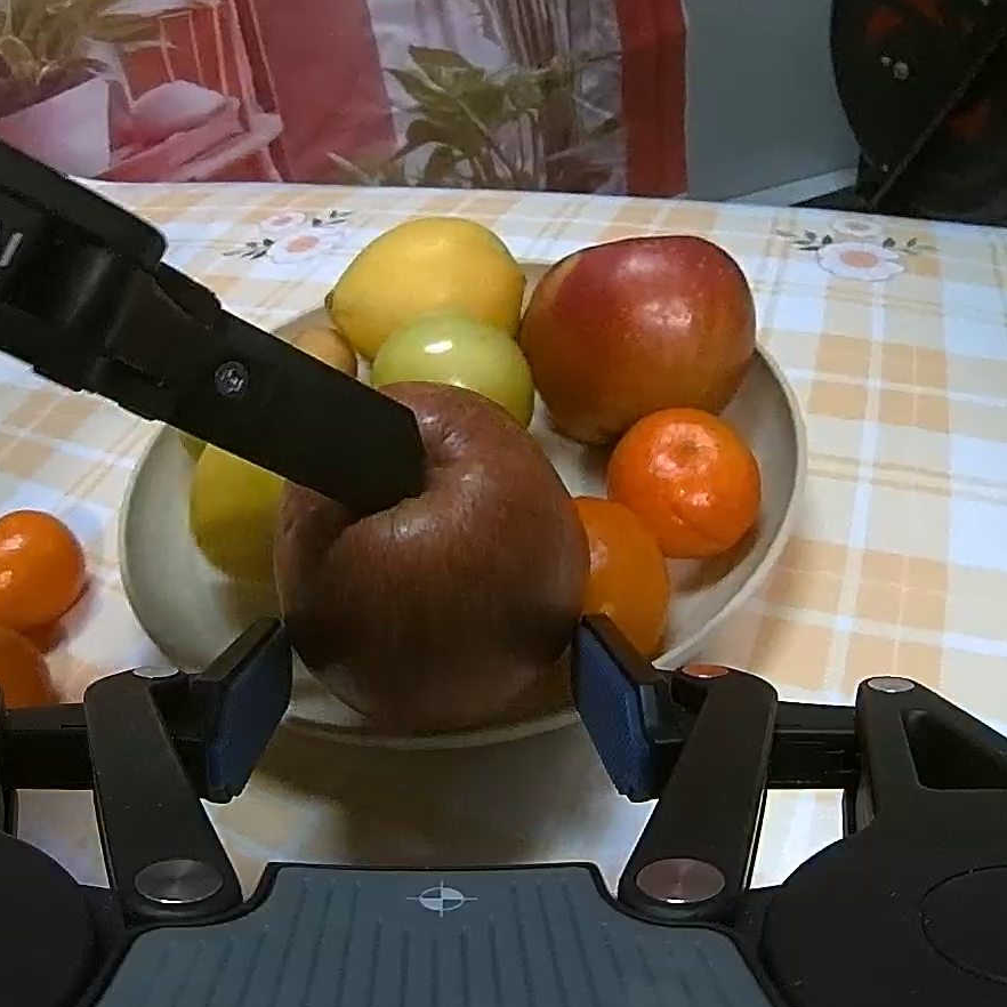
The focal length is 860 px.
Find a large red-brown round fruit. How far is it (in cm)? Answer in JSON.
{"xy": [435, 610], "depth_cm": 12.1}
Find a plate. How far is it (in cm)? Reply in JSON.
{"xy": [182, 599], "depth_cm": 22.5}
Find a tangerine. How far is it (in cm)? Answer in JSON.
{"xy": [683, 465], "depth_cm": 20.0}
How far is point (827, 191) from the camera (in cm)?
137.7
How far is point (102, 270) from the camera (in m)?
0.08
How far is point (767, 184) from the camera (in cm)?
141.0
